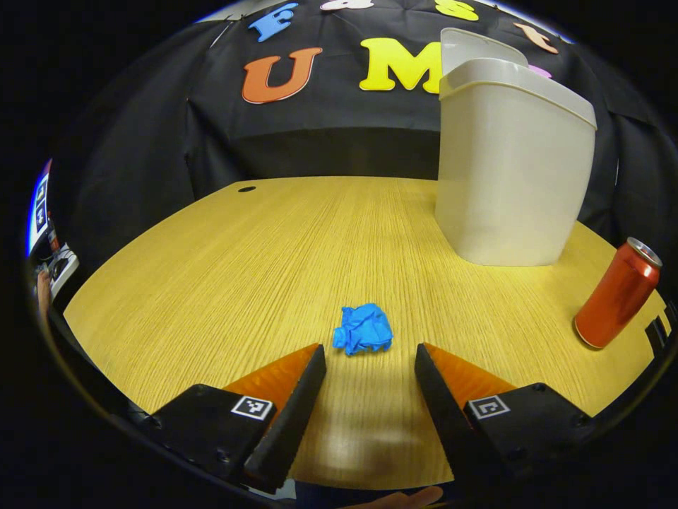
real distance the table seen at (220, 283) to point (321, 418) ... 17.4 cm
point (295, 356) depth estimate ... 12.2 cm
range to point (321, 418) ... 9.9 cm
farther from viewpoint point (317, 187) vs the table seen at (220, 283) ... point (317, 187)
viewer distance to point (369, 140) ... 55.4 cm
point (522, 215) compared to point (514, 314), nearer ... point (514, 314)
